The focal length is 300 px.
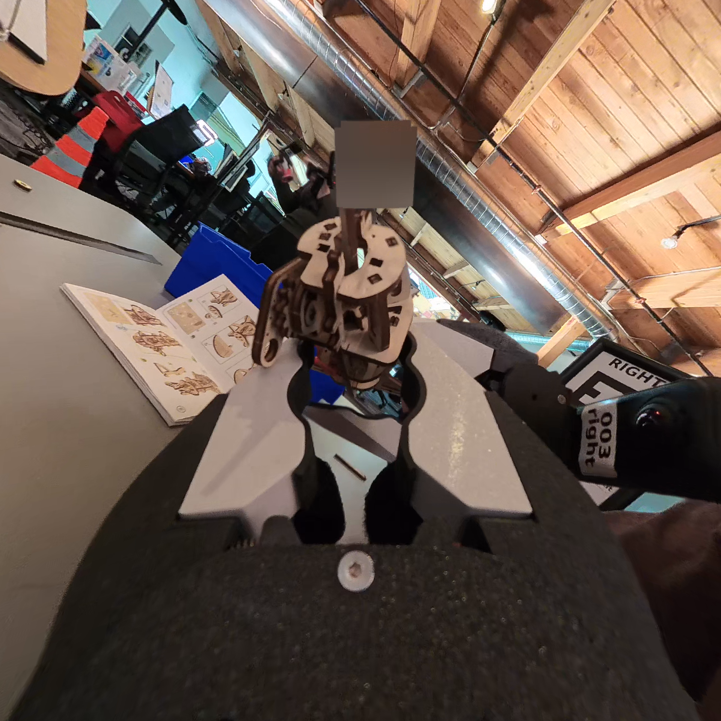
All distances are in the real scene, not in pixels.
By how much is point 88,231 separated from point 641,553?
705 millimetres

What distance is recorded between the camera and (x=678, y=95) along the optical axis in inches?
84.06

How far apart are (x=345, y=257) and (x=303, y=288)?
17mm

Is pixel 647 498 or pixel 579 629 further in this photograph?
pixel 647 498

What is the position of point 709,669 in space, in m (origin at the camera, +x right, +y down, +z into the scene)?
(0.260, 0.230, 0.225)

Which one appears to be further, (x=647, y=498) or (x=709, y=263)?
(x=709, y=263)

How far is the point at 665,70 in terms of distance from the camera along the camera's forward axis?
81.75 inches

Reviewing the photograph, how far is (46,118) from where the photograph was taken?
323.3cm

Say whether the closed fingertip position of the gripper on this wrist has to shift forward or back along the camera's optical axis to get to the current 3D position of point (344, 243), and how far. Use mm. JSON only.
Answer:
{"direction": "back", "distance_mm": 58}

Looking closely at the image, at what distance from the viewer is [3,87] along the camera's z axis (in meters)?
3.278

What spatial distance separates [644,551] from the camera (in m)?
0.279

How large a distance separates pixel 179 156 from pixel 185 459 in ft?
9.932

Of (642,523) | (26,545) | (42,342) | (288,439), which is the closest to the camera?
(288,439)

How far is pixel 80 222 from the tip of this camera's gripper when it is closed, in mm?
463

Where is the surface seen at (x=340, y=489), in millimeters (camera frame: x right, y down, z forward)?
(-22, 139, 324)

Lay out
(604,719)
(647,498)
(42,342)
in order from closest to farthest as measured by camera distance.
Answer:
(604,719) < (42,342) < (647,498)

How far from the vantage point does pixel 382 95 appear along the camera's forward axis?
10.906ft

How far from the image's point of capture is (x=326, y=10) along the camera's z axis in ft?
11.286

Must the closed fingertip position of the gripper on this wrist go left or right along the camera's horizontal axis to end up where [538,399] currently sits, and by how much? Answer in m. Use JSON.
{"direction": "right", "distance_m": 0.107}

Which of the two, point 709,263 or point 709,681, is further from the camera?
point 709,263

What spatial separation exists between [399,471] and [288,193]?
1787 millimetres

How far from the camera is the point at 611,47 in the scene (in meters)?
2.177

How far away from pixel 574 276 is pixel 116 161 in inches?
195.37

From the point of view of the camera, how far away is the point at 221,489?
0.217ft

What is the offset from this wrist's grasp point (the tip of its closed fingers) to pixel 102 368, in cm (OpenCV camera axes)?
(-18.3, 2.0, 6.2)

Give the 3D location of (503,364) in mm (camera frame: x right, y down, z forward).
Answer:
(87, 2, 184)

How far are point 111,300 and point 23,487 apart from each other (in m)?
0.208
